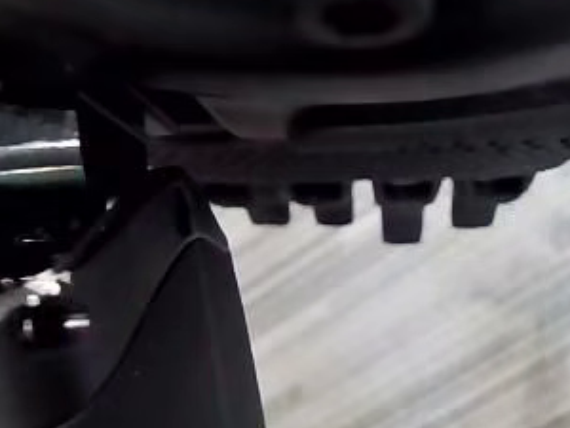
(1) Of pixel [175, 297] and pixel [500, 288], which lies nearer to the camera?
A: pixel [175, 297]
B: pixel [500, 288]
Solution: A
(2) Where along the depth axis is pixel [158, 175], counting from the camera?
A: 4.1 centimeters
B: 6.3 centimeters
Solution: B
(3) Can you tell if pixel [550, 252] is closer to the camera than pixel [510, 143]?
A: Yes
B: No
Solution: B
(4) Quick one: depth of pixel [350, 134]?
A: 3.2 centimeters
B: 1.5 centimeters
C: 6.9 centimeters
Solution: C
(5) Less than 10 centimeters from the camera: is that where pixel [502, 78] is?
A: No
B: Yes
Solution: B
